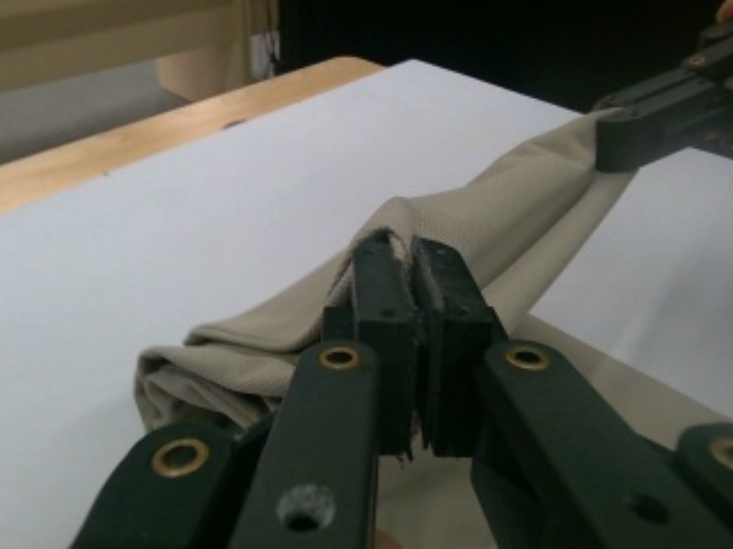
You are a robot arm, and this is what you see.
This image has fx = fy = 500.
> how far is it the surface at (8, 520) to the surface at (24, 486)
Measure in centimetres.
It's about 1.3 centimetres.
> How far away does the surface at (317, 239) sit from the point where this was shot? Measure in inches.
Looks like 12.5 inches.
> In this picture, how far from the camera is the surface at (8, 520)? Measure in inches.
The surface at (8, 520) sits about 6.8 inches away.
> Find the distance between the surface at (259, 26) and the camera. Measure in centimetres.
Around 179.5 centimetres.
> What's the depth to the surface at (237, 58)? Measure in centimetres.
183.0 centimetres, roughly.
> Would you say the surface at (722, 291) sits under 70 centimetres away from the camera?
yes
